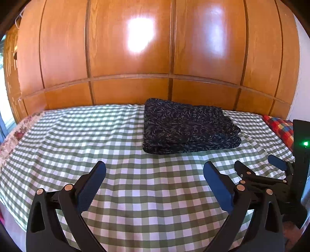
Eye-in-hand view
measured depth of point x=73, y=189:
6 cm.
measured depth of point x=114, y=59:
45 cm.
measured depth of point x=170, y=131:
31 cm.
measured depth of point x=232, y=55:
42 cm.
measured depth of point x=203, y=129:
33 cm.
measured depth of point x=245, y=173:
12 cm.
